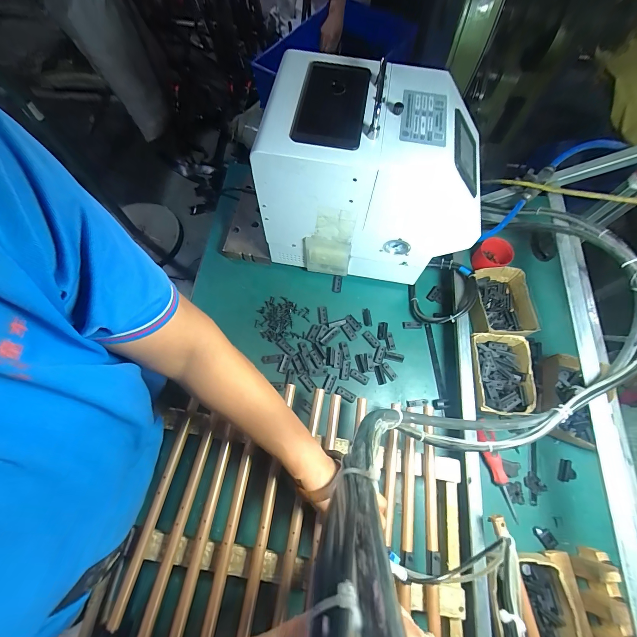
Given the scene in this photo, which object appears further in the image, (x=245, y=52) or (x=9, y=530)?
(x=245, y=52)

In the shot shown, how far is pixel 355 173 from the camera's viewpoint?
1.310 ft

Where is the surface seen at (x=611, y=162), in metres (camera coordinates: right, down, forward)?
(0.489, -0.261, 0.512)

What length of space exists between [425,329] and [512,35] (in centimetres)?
73.6

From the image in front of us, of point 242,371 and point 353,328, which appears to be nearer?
point 242,371

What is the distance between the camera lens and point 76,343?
0.809 feet

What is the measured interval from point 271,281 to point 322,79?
35.6 centimetres

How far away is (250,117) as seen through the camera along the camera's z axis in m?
1.139

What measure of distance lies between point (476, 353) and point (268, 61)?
1053 mm

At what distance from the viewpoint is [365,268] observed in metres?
0.615

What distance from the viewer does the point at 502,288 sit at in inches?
24.95

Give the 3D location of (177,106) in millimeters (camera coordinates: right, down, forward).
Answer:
(-807, -1214, 1755)

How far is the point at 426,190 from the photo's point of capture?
440 millimetres

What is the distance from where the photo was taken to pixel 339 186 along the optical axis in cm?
42.5

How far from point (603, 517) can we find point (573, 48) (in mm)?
975

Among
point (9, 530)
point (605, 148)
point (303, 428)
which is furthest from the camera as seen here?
point (605, 148)

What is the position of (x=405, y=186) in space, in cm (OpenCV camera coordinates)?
(12.2, -18.6, 43.1)

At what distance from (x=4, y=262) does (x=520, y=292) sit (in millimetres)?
722

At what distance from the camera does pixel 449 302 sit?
0.634m

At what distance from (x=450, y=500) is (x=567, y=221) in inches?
19.91

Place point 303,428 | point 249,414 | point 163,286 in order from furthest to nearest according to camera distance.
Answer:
1. point 303,428
2. point 249,414
3. point 163,286

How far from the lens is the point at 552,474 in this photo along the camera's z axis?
52.2 cm

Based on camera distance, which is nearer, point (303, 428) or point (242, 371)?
point (242, 371)
